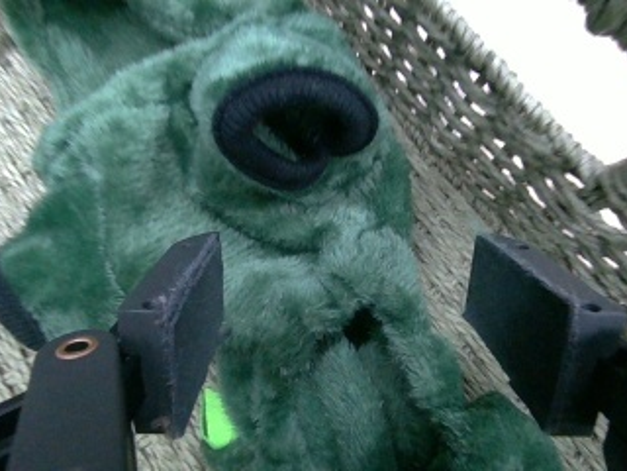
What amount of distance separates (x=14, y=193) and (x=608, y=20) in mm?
217

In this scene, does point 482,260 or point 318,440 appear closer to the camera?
point 482,260

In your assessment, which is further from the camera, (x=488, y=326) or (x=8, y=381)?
(x=8, y=381)

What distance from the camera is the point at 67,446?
48mm

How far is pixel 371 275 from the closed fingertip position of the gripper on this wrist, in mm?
22

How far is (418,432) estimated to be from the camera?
119mm

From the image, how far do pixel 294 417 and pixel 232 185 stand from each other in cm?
7.5

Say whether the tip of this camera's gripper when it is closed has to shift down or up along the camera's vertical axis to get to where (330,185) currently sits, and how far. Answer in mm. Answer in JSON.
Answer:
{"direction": "up", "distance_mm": 24}

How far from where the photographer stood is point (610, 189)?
0.369 ft

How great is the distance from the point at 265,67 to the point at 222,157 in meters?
0.029

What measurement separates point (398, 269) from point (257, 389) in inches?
2.33

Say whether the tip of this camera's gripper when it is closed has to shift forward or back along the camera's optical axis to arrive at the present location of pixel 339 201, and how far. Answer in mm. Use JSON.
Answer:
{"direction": "forward", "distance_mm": 30}

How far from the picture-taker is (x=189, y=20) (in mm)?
154

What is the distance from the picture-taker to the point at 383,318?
13.4 centimetres

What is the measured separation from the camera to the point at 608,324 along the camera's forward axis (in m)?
0.068

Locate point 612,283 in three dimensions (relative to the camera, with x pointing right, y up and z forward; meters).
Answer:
(0.097, -0.016, 0.137)

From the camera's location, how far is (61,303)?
13.0cm

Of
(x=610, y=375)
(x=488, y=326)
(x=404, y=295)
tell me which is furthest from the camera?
(x=404, y=295)

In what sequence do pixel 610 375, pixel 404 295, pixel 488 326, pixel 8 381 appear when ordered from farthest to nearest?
pixel 8 381
pixel 404 295
pixel 488 326
pixel 610 375

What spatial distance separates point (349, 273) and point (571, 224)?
0.238ft

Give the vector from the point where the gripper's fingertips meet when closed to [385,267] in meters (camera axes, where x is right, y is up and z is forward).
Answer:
(0.013, -0.002, 0.018)

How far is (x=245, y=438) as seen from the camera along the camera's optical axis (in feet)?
0.457

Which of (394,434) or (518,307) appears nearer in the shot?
(518,307)

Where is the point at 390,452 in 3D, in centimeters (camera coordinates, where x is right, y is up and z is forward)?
(2.4, -6.8, 13.3)

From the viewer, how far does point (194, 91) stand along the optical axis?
0.127 m

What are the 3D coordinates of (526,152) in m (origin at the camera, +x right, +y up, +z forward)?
(0.066, 0.026, 0.132)

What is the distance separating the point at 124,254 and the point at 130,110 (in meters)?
0.045
